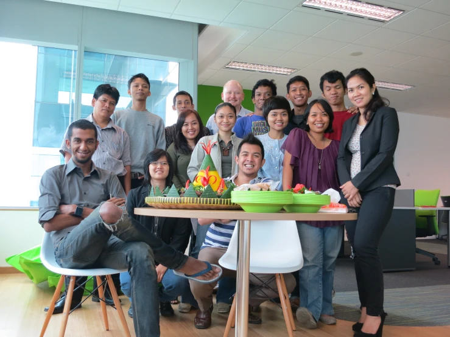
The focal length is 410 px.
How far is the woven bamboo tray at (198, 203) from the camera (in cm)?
136.5
